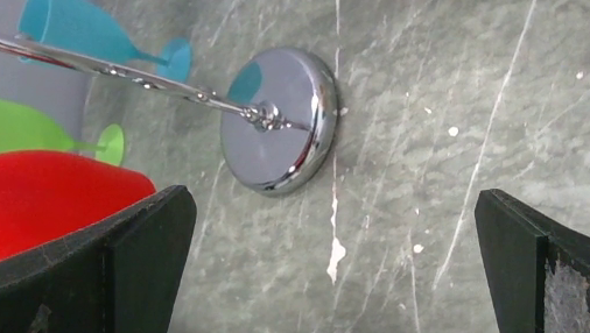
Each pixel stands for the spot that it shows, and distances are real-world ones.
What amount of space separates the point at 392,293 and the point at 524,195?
131 mm

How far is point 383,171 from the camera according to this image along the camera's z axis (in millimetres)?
419

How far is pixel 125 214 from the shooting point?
0.407 ft

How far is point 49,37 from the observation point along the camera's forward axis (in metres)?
0.52

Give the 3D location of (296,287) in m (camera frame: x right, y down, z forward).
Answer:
(0.003, 0.109, 0.470)

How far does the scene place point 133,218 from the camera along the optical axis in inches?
4.76

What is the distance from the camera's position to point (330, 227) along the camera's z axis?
1.478ft

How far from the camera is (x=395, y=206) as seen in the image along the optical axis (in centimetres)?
40.6

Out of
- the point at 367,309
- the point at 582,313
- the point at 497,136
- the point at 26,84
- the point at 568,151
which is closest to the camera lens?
the point at 582,313

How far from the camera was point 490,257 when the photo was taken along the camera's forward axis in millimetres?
131

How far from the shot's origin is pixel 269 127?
1.592 feet

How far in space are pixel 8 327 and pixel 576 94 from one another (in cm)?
33.9

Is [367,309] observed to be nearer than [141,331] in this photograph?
No

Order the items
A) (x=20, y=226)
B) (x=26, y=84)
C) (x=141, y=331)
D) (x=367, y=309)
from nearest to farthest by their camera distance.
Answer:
(x=141, y=331) → (x=20, y=226) → (x=367, y=309) → (x=26, y=84)

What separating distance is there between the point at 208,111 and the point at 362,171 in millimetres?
235

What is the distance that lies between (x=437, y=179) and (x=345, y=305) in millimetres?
134

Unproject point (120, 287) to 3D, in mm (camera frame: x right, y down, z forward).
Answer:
(-35, 25, 110)

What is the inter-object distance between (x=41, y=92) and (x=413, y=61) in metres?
0.62

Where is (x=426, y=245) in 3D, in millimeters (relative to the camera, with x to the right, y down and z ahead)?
(101, 60, 383)

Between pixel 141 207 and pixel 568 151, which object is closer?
pixel 141 207

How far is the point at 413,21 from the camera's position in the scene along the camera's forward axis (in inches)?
16.34

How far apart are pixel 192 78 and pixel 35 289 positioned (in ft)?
1.85

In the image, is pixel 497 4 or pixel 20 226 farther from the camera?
pixel 497 4
